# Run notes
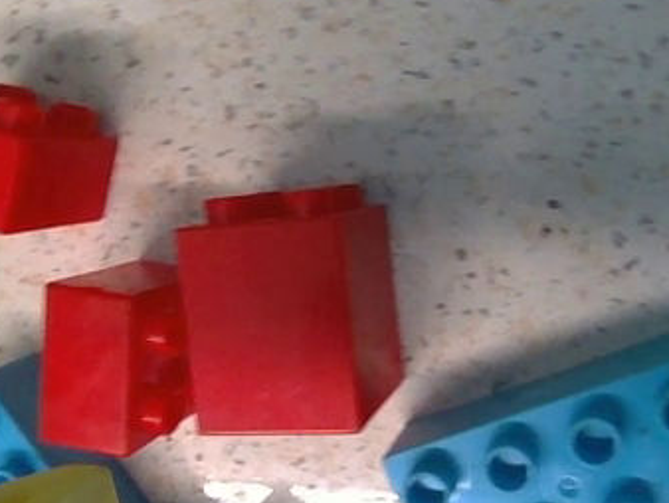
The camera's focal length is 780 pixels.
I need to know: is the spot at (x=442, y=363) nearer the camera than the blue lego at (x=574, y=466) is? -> No.
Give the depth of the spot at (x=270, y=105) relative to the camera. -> About 167 millimetres.
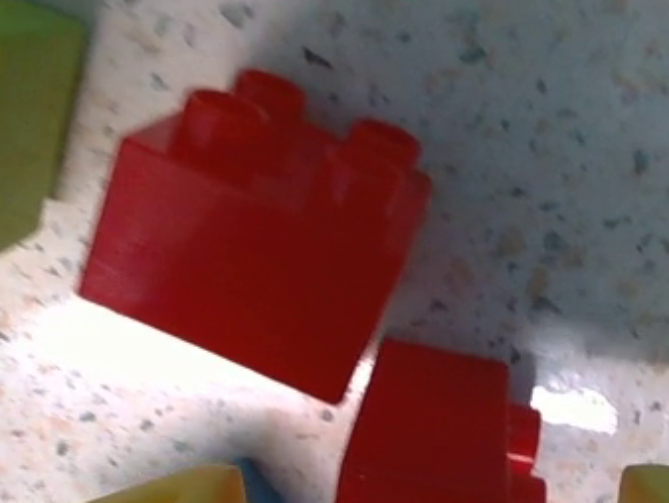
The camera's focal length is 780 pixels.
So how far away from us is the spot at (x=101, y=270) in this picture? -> About 85 millimetres.
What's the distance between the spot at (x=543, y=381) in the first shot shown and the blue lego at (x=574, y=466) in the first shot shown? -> About 21 millimetres.
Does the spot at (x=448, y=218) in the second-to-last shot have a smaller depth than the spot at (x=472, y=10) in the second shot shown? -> No.
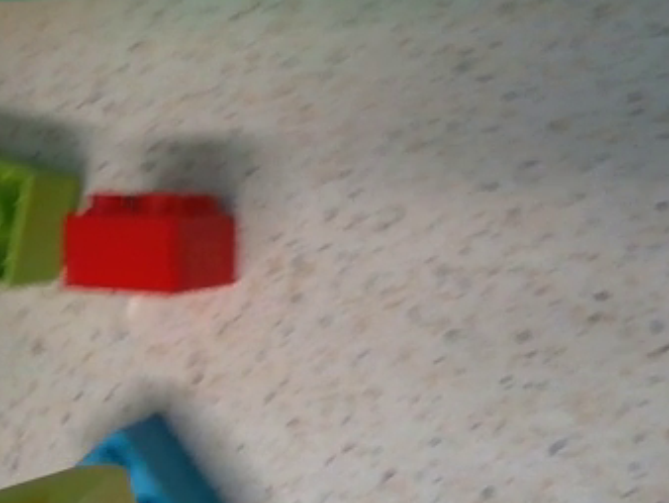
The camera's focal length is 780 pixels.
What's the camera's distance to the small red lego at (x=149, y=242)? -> About 189 millimetres.
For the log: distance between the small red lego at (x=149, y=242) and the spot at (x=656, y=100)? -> About 124 millimetres.
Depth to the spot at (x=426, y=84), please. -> About 194 millimetres.
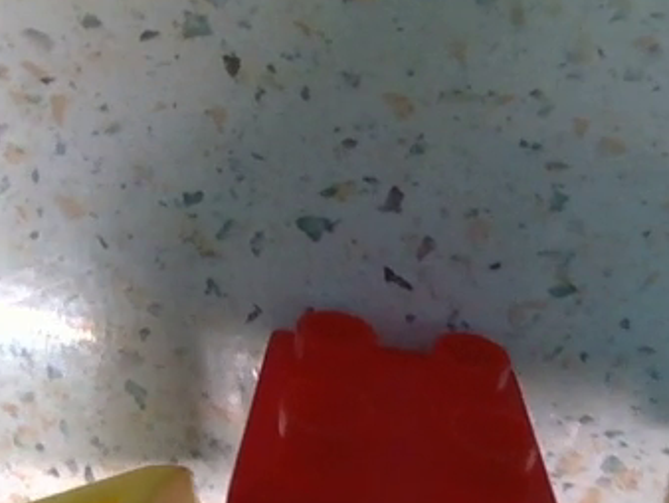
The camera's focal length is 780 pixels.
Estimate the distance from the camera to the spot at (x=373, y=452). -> About 75 millimetres.
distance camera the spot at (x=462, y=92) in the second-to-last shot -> About 190 millimetres.
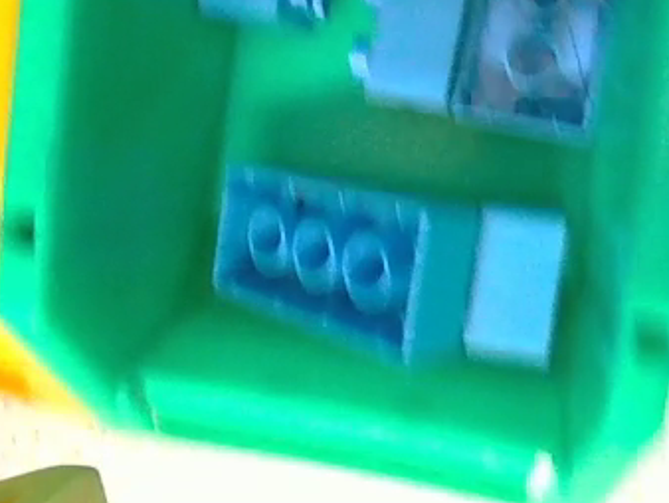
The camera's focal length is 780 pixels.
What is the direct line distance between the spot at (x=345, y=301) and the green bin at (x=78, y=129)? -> About 67 millimetres.
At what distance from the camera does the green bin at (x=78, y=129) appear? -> About 147 millimetres.
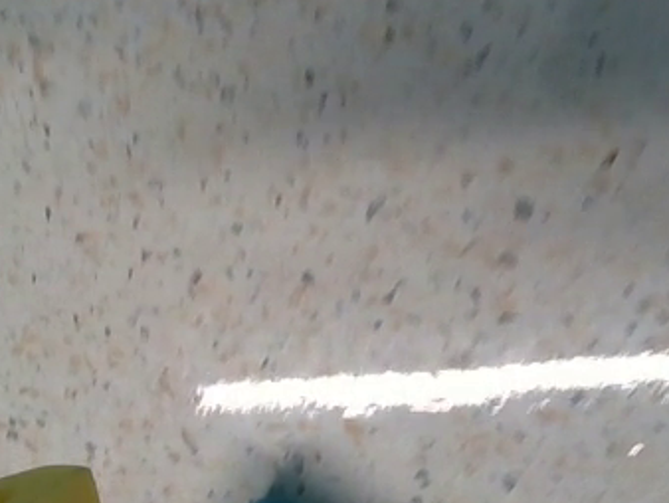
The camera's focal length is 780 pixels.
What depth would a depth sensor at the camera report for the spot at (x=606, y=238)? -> About 136 millimetres.
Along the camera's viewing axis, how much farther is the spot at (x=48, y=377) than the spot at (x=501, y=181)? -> About 54 millimetres.
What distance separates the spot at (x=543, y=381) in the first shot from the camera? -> About 153 millimetres.
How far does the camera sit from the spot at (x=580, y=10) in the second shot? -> About 94 millimetres.
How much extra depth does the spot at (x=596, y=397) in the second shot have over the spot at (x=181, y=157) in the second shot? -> About 32 millimetres.
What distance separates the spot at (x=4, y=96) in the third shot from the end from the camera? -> About 91 millimetres.
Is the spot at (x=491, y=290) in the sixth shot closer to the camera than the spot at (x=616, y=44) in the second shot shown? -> No.
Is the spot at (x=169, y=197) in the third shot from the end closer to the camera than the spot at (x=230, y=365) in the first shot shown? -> Yes.
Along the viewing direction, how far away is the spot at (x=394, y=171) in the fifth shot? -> About 203 millimetres.
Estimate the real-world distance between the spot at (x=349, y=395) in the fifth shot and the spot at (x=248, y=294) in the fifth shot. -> About 36 millimetres.
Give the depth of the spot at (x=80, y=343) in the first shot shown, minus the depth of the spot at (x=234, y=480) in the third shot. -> -67 millimetres.
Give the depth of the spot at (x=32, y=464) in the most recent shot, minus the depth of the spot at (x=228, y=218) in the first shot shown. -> 61 millimetres.
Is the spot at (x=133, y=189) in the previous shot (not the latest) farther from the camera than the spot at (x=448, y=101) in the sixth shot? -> Yes.
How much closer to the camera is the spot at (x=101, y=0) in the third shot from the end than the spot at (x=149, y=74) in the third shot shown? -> 137 millimetres.
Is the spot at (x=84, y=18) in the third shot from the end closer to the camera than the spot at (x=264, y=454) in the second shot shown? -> Yes.
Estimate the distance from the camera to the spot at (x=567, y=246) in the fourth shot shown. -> About 94 millimetres.
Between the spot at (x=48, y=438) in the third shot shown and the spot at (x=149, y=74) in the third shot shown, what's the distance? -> About 112 millimetres.
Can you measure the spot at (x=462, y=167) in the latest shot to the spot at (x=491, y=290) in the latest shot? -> About 24 millimetres.
